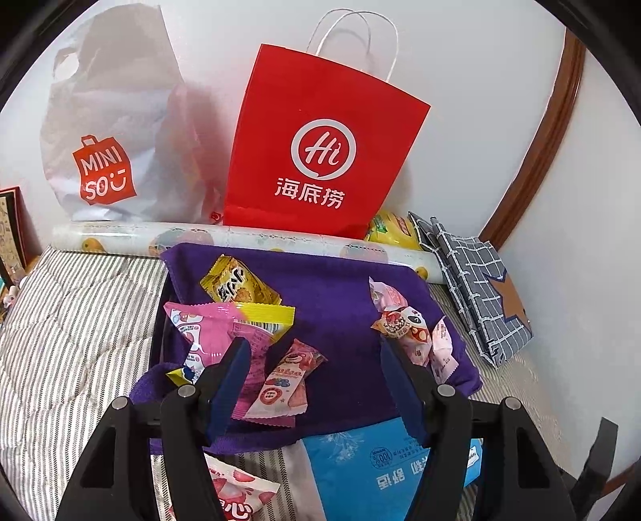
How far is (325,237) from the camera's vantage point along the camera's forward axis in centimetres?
33.5

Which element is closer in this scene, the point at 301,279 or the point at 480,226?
the point at 301,279

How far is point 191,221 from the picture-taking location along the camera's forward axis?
0.996 ft

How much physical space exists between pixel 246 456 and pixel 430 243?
0.47 metres

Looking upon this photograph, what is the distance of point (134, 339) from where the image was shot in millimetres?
184

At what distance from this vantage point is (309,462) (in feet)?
0.38

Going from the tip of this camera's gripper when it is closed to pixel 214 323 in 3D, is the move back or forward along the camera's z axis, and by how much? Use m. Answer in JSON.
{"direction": "forward", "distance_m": 0.026}

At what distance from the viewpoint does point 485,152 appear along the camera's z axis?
1.365ft

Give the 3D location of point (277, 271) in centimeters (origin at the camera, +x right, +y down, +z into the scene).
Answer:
(-4.7, -0.9, 29.5)

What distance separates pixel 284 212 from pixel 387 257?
0.17 m

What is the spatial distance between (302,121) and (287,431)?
0.31 m

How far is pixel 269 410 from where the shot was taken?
0.453ft

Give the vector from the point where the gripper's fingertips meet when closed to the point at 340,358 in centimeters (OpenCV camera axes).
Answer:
(2.5, 4.8, 11.5)

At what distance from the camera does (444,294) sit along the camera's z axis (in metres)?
0.42

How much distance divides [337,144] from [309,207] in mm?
98

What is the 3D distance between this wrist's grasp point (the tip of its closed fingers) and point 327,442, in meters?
0.07

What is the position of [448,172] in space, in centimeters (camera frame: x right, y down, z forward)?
(29.3, -23.5, 45.3)

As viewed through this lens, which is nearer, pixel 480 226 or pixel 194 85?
pixel 194 85

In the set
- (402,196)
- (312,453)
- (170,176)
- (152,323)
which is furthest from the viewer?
(402,196)

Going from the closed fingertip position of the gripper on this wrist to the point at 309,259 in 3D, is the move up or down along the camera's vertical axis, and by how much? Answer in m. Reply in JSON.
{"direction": "up", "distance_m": 0.059}

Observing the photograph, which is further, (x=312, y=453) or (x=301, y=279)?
(x=301, y=279)

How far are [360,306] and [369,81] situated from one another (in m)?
0.29

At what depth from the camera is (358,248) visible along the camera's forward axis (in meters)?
0.34

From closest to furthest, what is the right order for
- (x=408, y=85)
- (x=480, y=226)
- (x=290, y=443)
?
(x=290, y=443) → (x=408, y=85) → (x=480, y=226)

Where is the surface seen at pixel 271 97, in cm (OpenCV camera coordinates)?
(-5.2, -20.6, 22.1)

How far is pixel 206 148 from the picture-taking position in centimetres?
32.7

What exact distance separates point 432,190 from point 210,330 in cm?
52.0
